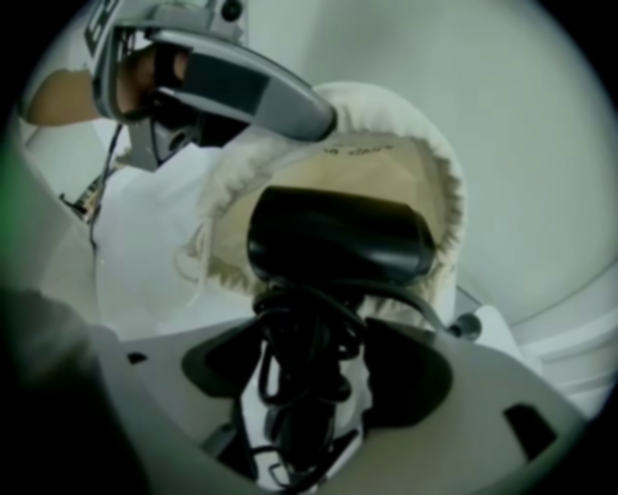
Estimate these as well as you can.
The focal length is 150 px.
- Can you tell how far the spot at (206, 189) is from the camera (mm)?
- about 88 millimeters
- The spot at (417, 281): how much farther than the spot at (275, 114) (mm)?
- about 51 millimeters
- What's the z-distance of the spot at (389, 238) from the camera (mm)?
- about 102 millimeters
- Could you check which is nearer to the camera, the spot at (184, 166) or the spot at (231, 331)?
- the spot at (231, 331)
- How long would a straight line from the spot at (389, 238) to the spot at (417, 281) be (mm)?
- about 47 millimeters
